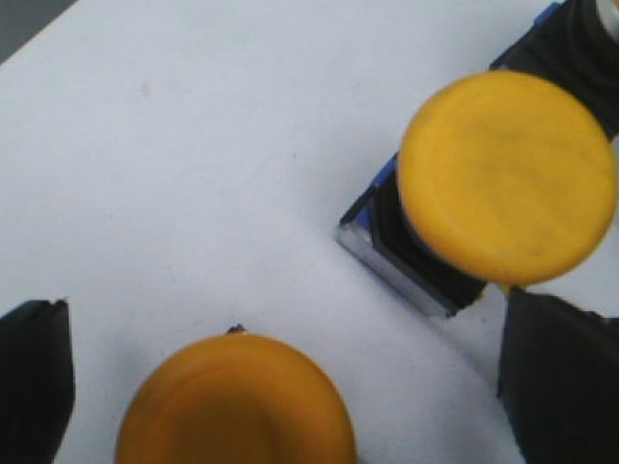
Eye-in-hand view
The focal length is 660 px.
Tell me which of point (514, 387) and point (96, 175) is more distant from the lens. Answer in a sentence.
Of point (514, 387) and point (96, 175), the camera is farther from point (96, 175).
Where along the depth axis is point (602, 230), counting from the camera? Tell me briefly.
The camera's distance to point (602, 230) comes out to 0.116 meters.
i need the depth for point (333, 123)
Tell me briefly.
The camera depth at point (333, 123) is 0.193 meters.
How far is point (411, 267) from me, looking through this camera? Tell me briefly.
Point (411, 267) has a depth from the camera of 0.154 meters.
